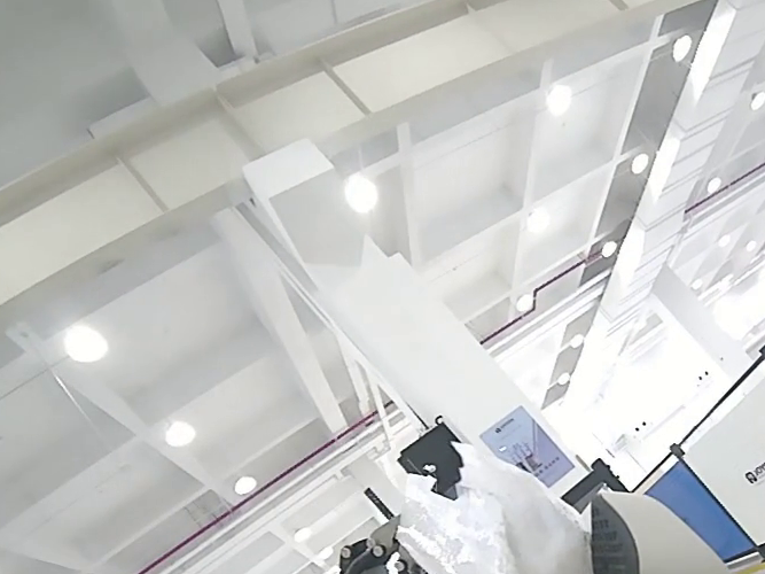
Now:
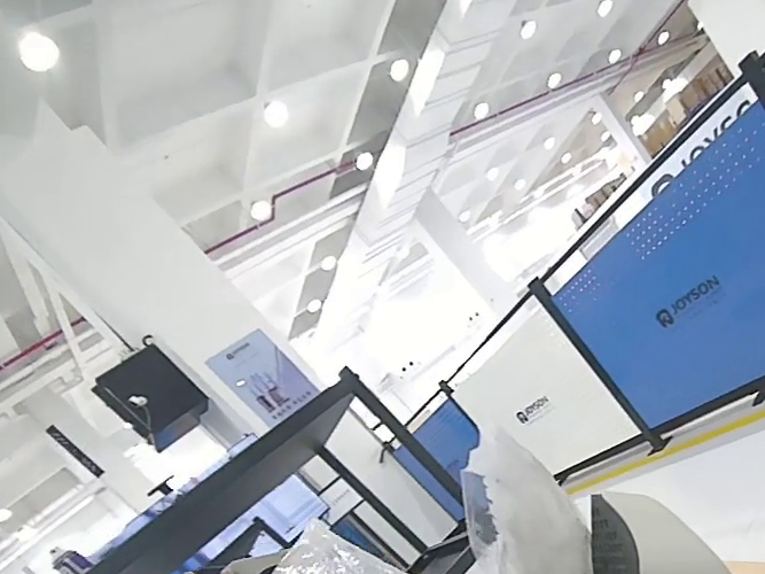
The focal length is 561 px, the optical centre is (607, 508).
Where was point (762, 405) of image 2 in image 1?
out of view
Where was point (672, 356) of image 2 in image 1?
out of view
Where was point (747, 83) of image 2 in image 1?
out of view
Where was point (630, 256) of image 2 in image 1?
out of view
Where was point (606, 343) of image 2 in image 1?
out of view
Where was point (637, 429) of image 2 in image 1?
out of view
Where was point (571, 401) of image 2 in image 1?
out of view
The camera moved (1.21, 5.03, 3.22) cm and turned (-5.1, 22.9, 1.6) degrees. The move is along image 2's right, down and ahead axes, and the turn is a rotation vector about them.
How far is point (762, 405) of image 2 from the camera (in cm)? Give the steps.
In image 1: out of view, so can't triangulate
Depth by eye ~ 268.4 cm
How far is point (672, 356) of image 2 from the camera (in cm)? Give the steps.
In image 1: out of view, so can't triangulate
Depth by eye ~ 277.0 cm
